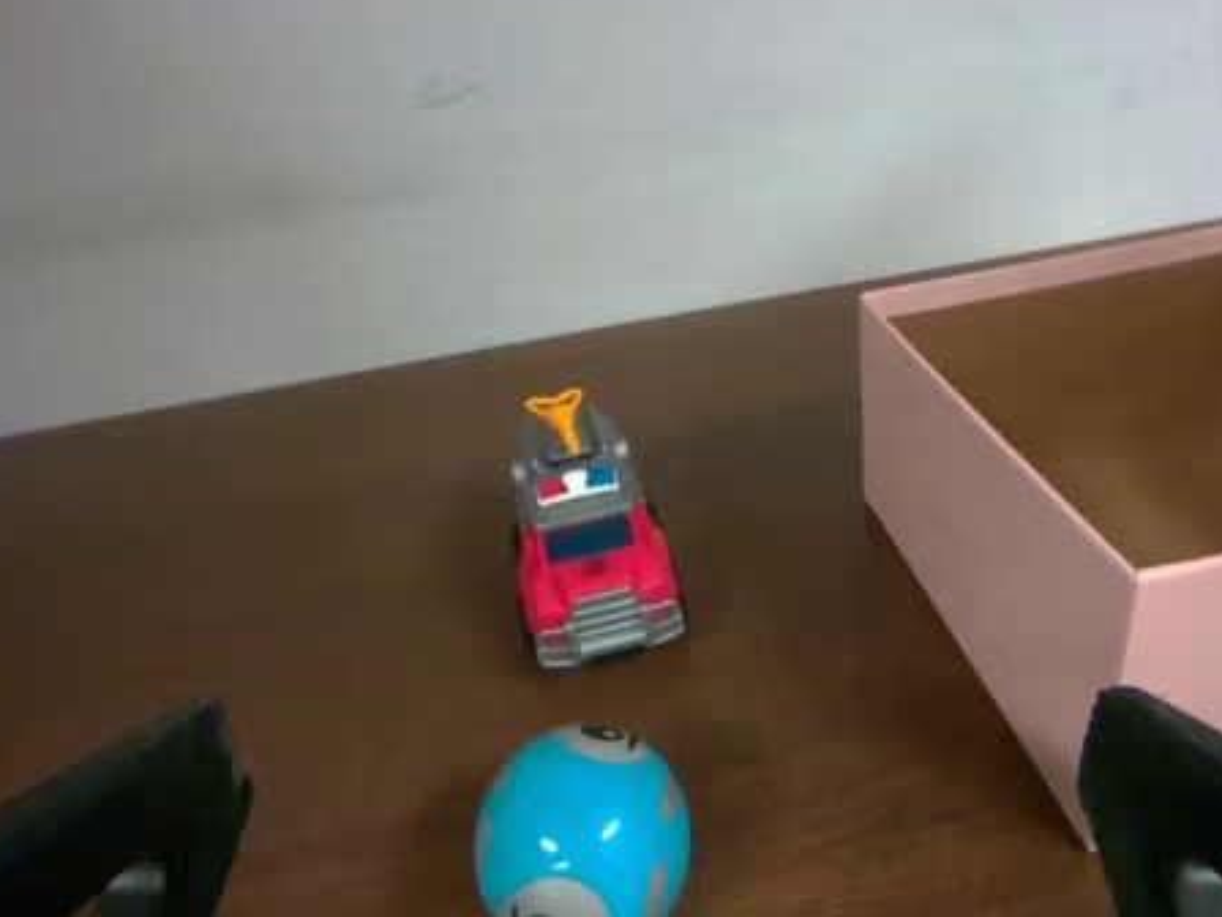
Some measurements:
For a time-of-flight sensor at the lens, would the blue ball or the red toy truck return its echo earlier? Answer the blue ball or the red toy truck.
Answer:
the blue ball
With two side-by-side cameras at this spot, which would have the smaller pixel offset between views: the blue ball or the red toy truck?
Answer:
the red toy truck
